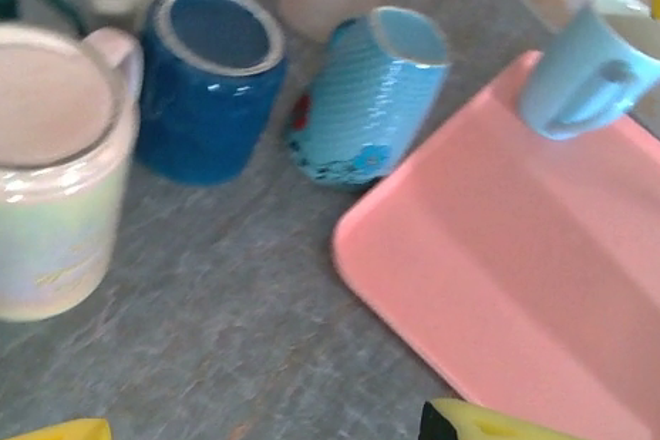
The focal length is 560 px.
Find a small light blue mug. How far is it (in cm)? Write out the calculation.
Position in the image: (599, 57)
Opposite edges: (555, 38), (633, 106)
Span in pixels = √((633 − 555)² + (106 − 38)²) = 103 px
Real span ≈ 8.1 cm
Depth = focal length × real span ÷ span in pixels = 560 × 8.1 ÷ 103 = 44.0 cm
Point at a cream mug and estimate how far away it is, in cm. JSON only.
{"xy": [16, 165], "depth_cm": 18.6}
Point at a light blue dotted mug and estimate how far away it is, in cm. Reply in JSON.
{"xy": [371, 94], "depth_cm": 32.6}
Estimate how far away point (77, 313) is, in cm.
28.4
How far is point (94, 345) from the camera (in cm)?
27.9
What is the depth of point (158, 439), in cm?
26.6
